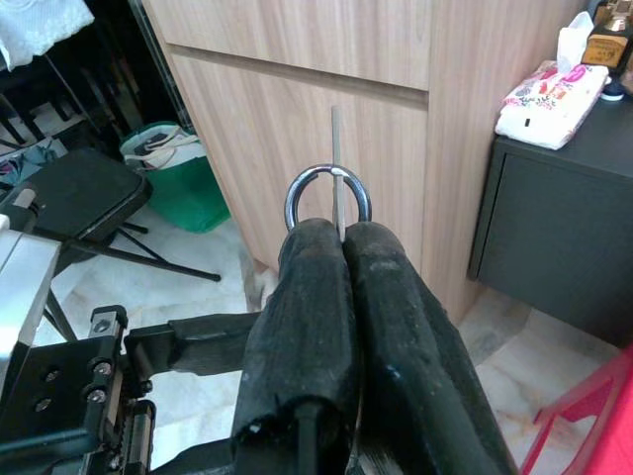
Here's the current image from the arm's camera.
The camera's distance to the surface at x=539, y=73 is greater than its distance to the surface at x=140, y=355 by eighteen inches.
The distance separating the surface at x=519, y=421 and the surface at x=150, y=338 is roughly thirty-seven inches.
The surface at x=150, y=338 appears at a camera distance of six inches.
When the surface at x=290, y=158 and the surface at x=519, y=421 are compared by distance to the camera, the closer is the surface at x=290, y=158.
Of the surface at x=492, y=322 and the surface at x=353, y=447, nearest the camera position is the surface at x=353, y=447.
